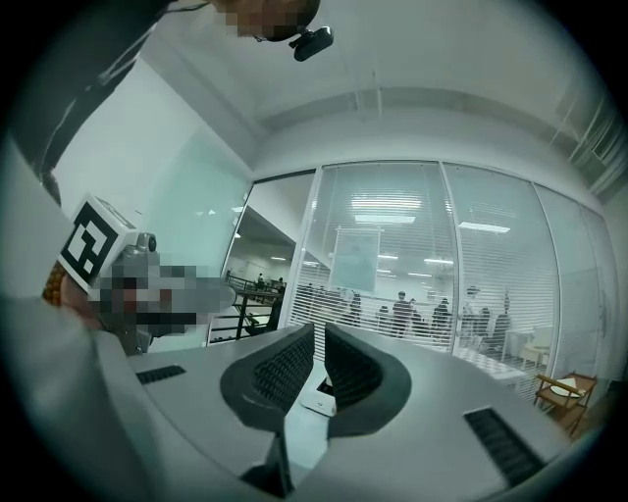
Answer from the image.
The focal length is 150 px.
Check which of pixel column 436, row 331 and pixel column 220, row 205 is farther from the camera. Pixel column 220, row 205.
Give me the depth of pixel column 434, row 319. 677 millimeters.
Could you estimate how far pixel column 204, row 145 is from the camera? 1100 millimeters.
